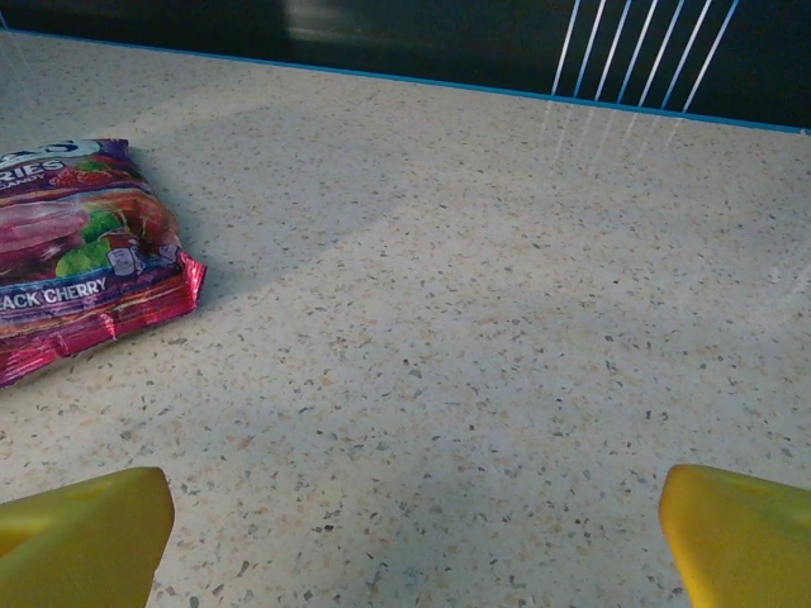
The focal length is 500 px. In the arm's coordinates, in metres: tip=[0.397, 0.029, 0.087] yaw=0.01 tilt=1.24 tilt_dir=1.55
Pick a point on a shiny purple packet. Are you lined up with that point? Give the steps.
Shiny purple packet: pixel (75, 253)
Going straight down, the gripper lands at: (395, 603)
Error right in the picture: about -0.126 m
Error up in the picture: about 0.106 m
Picture right, in the arm's axes = (cos(yaw), sin(yaw)) = (cos(0.01), sin(0.01)) = (1.000, 0.010)
Picture up, in the arm's axes = (-sin(yaw), cos(yaw)) = (-0.010, 1.000)
Move = error right * picture right + error up * picture up = -0.126 * (1.000, 0.010) + 0.106 * (-0.010, 1.000) = (-0.127, 0.105) m
New position = tip + move = (0.397, 0.029) + (-0.127, 0.105) = (0.270, 0.134) m
Length of the move = sqrt((-0.127)^2 + 0.105^2) = 0.165 m
Lined up (within 0.02 m)? 0.165 >= 0.02, so no
